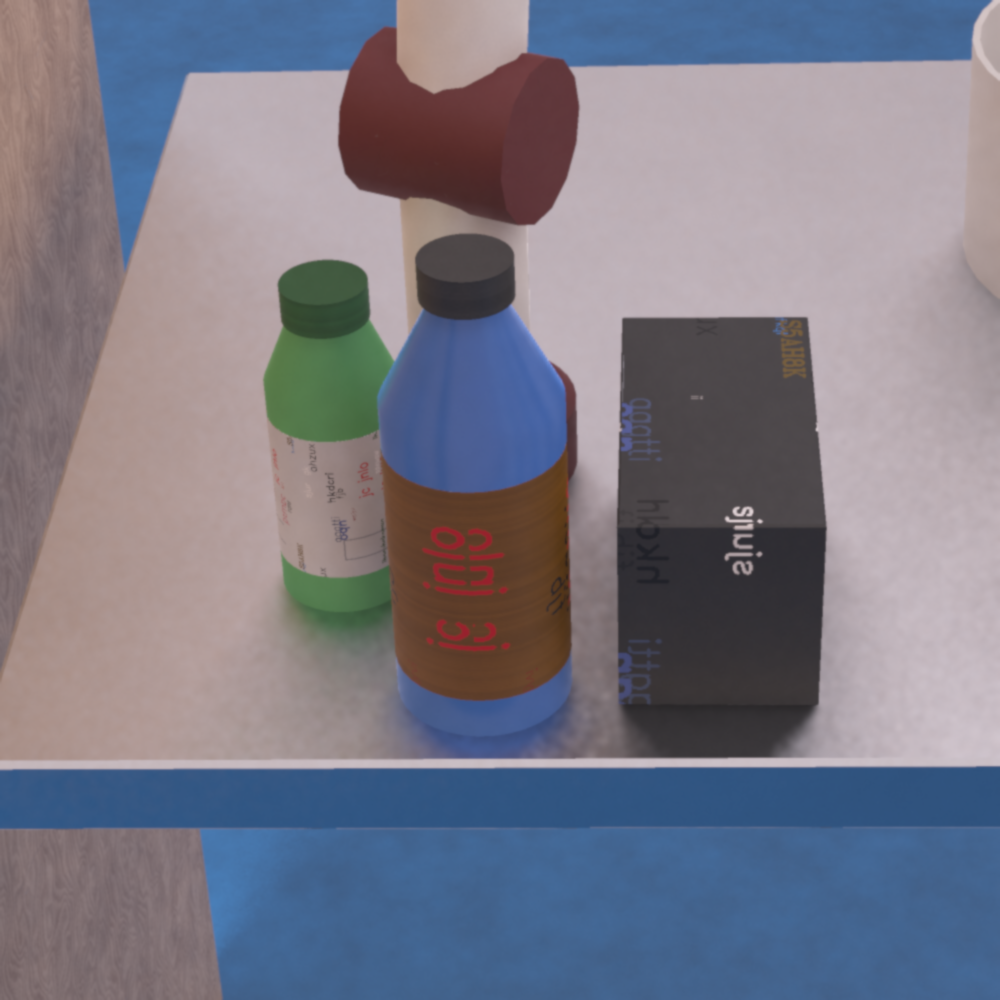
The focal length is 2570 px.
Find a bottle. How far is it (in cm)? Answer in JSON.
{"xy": [476, 501], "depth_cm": 79.0}
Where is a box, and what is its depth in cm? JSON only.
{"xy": [719, 513], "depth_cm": 81.5}
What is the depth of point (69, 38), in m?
1.217
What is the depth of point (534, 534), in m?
0.805
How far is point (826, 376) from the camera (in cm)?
101.7
